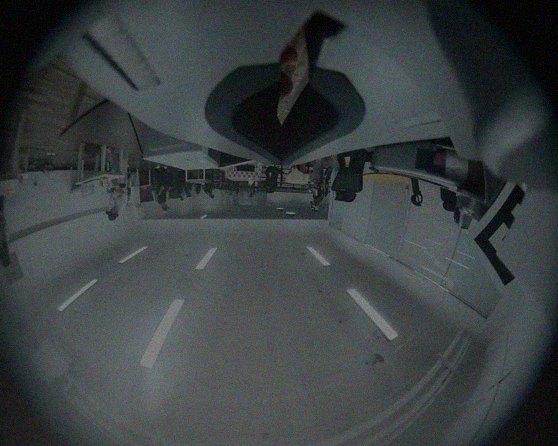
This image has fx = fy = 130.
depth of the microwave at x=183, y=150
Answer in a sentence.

The z-distance from the camera to the microwave at x=183, y=150 is 0.42 meters.

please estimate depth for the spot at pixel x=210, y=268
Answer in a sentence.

The spot at pixel x=210, y=268 lies at roughly 3.95 meters from the camera.

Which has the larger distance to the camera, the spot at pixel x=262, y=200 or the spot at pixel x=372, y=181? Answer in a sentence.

Of the spot at pixel x=262, y=200 and the spot at pixel x=372, y=181, the more remote from the camera is the spot at pixel x=262, y=200.

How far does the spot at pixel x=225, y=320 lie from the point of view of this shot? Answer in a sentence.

Along the camera's viewing axis, the spot at pixel x=225, y=320 is 2.36 meters out.

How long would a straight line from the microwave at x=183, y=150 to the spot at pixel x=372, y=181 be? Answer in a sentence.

As the crow flies, the microwave at x=183, y=150 to the spot at pixel x=372, y=181 is 3.83 meters.

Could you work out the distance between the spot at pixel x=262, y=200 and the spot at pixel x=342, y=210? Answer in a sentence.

The straight-line distance between the spot at pixel x=262, y=200 and the spot at pixel x=342, y=210 is 3.32 meters.

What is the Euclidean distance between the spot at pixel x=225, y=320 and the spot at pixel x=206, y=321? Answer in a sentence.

The spot at pixel x=206, y=321 lies at a distance from the spot at pixel x=225, y=320 of about 0.39 meters.

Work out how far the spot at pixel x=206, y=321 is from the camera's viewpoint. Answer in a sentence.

Along the camera's viewing axis, the spot at pixel x=206, y=321 is 2.22 meters out.

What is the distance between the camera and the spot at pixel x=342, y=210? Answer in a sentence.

The z-distance from the camera to the spot at pixel x=342, y=210 is 4.29 meters.

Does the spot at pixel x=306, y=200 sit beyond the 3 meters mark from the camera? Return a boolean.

true

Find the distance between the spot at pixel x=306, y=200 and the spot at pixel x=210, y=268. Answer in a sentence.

The direct distance between the spot at pixel x=306, y=200 and the spot at pixel x=210, y=268 works out to 4.92 meters.

